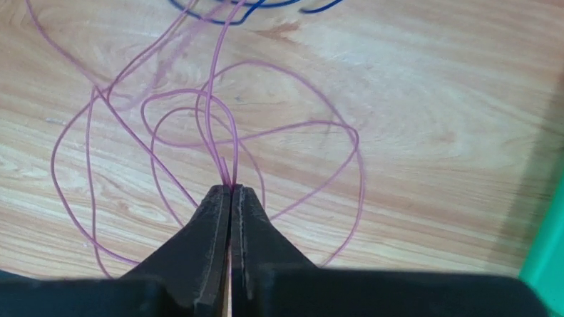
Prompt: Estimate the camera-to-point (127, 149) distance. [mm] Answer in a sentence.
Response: Its depth is about 271 mm.

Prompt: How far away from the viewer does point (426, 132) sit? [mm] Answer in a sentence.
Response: It's 269 mm away.

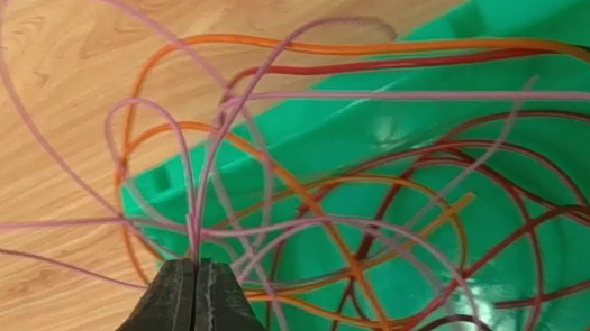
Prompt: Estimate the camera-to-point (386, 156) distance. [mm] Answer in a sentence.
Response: Its depth is about 234 mm.

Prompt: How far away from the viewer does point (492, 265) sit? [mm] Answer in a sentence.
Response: It's 226 mm away.

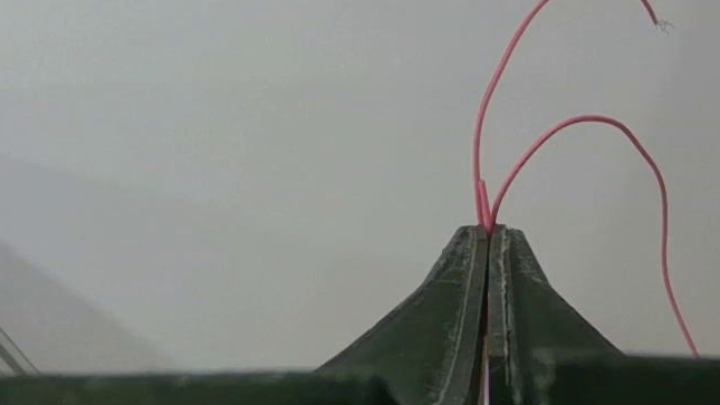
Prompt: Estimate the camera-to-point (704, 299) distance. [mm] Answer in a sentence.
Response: Its depth is about 452 mm.

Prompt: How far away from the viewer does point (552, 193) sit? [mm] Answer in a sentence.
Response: It's 472 mm away.

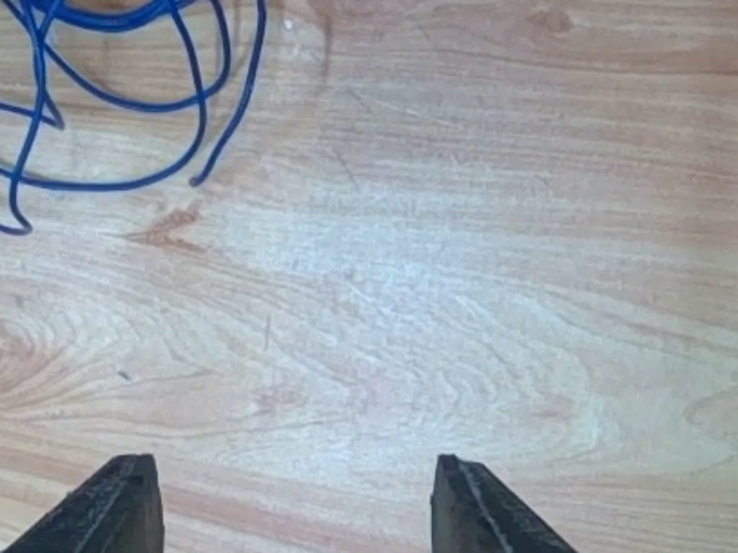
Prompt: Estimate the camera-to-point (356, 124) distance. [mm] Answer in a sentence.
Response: Its depth is about 289 mm.

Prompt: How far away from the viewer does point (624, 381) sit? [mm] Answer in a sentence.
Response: It's 278 mm away.

